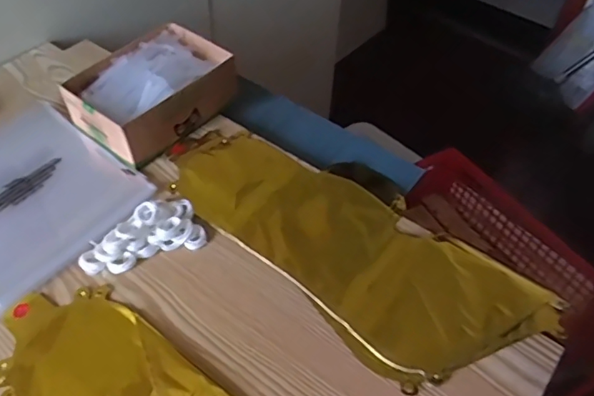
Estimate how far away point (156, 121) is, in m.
0.612
